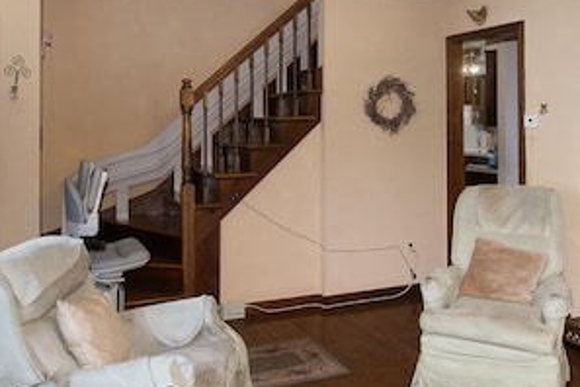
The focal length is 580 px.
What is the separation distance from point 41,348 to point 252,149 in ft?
7.77

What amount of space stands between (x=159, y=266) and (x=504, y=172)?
3317 millimetres

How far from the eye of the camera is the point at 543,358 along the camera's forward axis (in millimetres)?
2759

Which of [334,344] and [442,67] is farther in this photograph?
[442,67]

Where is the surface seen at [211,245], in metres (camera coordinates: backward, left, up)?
(-4.25, 0.55, -0.35)

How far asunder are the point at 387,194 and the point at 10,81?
2867mm

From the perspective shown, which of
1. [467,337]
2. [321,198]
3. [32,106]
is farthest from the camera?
[321,198]

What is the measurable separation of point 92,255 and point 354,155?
6.72 ft

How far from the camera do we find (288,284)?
14.9 feet

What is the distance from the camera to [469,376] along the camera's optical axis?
2964 millimetres

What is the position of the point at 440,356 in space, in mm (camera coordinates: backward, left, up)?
(-3021, -763, -797)

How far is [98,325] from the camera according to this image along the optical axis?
90.7 inches

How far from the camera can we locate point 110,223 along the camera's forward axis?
14.4ft

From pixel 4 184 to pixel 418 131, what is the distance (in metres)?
3.07

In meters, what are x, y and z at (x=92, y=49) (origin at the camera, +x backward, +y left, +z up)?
(-4.50, 1.56, 1.15)

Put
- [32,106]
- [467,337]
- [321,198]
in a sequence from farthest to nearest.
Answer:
[321,198]
[32,106]
[467,337]

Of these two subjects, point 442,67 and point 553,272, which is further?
point 442,67

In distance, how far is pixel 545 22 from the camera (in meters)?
3.74

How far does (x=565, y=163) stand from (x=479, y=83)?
3149mm

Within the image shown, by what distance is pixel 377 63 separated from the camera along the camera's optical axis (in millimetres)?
4518

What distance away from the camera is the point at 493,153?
649 centimetres

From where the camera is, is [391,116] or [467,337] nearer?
[467,337]

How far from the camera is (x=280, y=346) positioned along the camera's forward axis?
12.6ft
